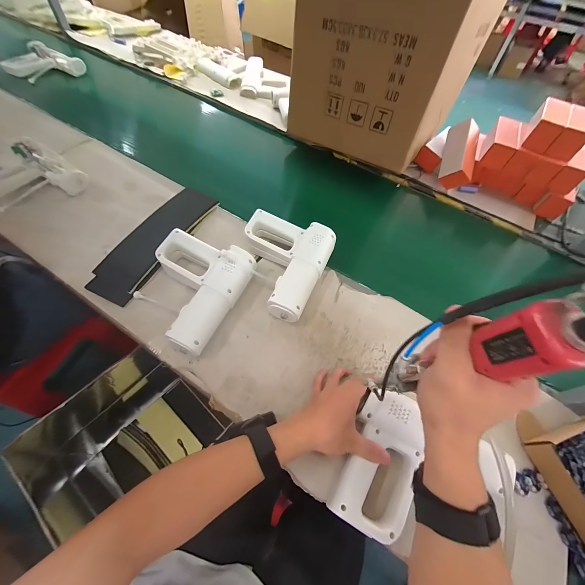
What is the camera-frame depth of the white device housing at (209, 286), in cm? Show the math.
Opposite edges: (237, 246), (171, 343)
True size parallel to the image plane: about 22.2 cm
Size in the image = sqrt((237 - 171)^2 + (343 - 246)^2) = 117 px
Focal length: about 270 px
Distance = focal length * true size / size in the image = 270 * 22.2 / 117 = 51.2 cm
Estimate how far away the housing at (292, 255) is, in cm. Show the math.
Opposite edges: (317, 222), (274, 317)
True size parallel to the image plane: about 21.3 cm
Size in the image = sqrt((317 - 274)^2 + (317 - 222)^2) = 104 px
Distance = focal length * true size / size in the image = 270 * 21.3 / 104 = 55.3 cm
